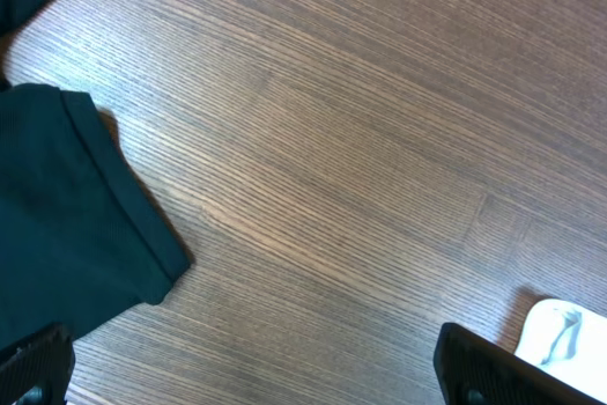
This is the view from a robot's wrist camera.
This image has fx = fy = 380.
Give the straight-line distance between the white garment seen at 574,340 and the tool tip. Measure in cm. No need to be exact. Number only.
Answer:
28
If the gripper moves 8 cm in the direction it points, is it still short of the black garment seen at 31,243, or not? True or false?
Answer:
True.
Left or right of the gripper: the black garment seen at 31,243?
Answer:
left
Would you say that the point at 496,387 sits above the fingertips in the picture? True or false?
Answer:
False.
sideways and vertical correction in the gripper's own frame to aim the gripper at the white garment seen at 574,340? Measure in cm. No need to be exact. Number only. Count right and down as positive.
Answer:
[22, 12]
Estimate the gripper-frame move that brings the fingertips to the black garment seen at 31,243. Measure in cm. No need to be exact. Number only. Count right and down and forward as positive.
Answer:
[-13, 4, 11]
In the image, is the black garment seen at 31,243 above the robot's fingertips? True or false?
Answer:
True.
